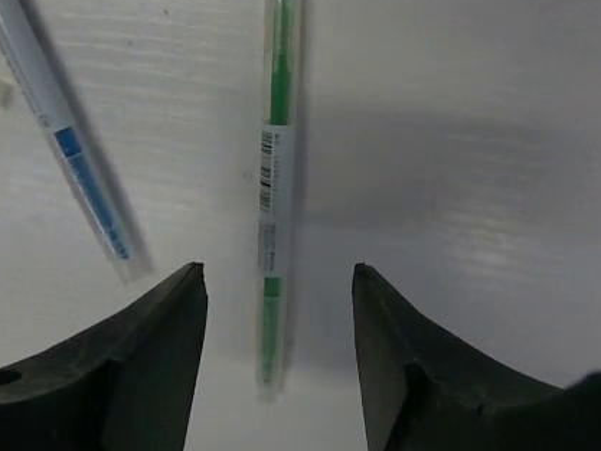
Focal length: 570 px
distance from the green pen at (275, 153) to the spot at pixel (3, 307)? 4.4 inches
Could you estimate how far the green pen at (275, 153) is from the camera? 6.6 inches
For this image, determine the depth of the spot at pixel (492, 48). 6.0 inches
what is distance between the spot at pixel (177, 324) and the spot at pixel (522, 120) 4.4 inches
Checking: how far is the spot at pixel (521, 249) from my camera right now? 7.0 inches
Which has the lower depth value, the spot at pixel (522, 120) or the spot at pixel (3, 307)? the spot at pixel (522, 120)
How far back from the lens is the spot at pixel (535, 59)? 6.0 inches
